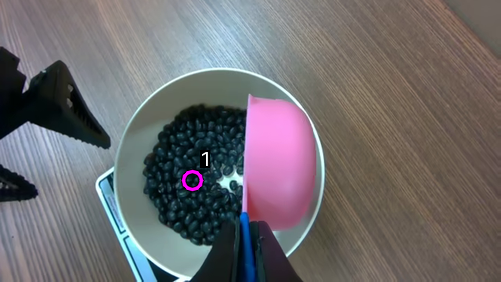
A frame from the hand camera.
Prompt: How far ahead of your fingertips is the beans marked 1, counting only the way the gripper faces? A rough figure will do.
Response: Looks like 5 inches.

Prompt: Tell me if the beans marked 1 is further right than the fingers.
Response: Nope.

